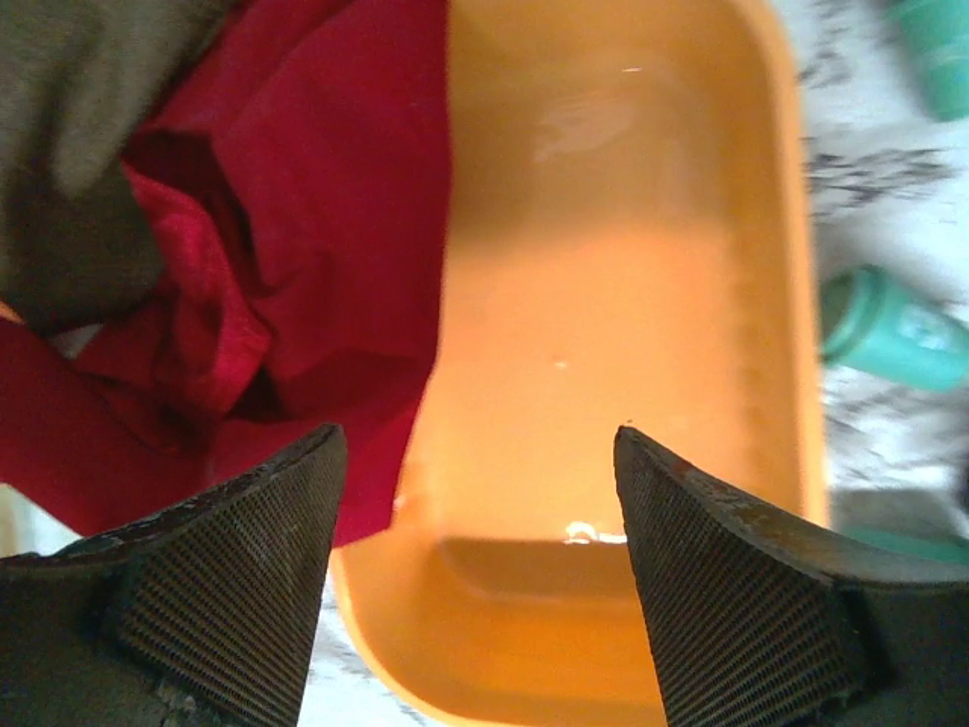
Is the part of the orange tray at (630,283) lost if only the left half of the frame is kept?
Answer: yes
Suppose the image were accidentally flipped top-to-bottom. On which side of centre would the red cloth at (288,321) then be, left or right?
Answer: left
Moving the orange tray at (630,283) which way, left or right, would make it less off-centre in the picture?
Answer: left
